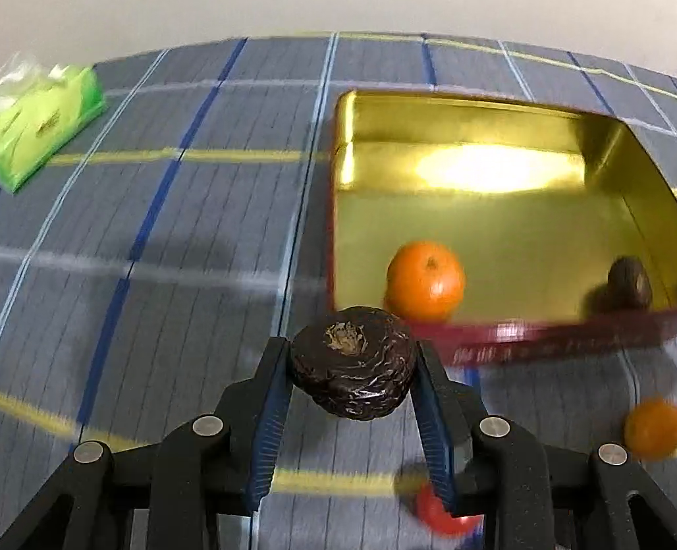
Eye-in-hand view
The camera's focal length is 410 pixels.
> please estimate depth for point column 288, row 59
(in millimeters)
About 383mm.
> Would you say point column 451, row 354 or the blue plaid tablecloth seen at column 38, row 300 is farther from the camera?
the blue plaid tablecloth seen at column 38, row 300
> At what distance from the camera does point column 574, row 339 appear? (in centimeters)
The camera is 18.0cm from point column 574, row 339.
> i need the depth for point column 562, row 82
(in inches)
It's 14.7in away.
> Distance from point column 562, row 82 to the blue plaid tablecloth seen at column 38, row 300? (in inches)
Just about 21.5in.
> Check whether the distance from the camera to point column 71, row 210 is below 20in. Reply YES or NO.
YES.
